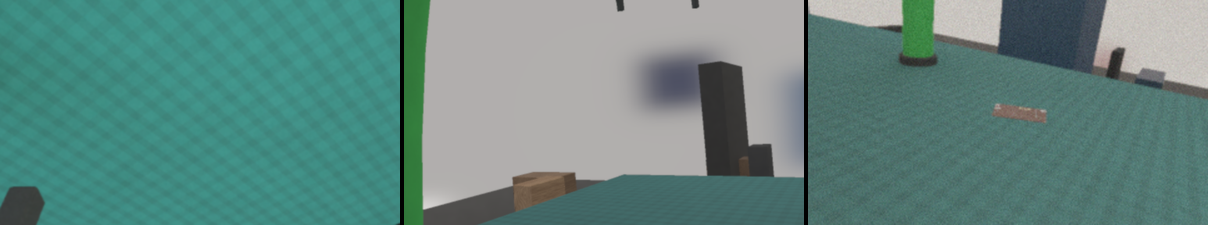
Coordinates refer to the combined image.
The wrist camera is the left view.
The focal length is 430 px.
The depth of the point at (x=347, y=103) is 0.482 meters.
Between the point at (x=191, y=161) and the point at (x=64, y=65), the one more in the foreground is the point at (x=64, y=65).
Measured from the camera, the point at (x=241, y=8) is 0.407 meters away.
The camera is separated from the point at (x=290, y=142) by 0.525 meters.
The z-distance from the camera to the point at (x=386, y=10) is 0.404 meters.
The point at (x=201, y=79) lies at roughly 0.463 meters from the camera.
